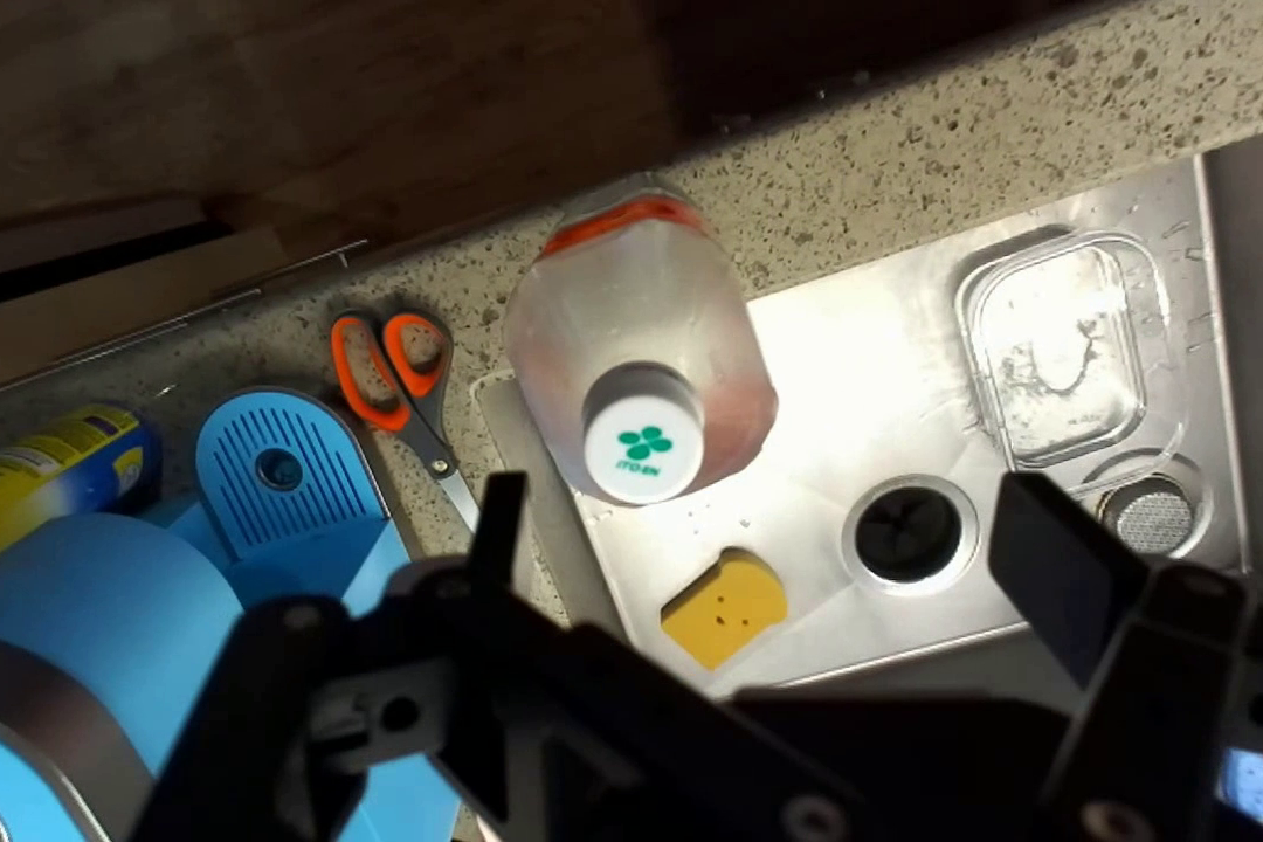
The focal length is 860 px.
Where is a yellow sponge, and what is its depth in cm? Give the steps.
Location: (725, 608)
Endpoints: (684, 648), (771, 570)
Size in the image = sqrt((771 - 684)^2 + (648 - 570)^2) = 117 px
True size: about 10.3 cm
Distance from the camera = focal length * true size / size in the image = 860 * 10.3 / 117 = 75.7 cm
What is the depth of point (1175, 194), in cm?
62.3
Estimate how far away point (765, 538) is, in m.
0.72
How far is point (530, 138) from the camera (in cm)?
125.0
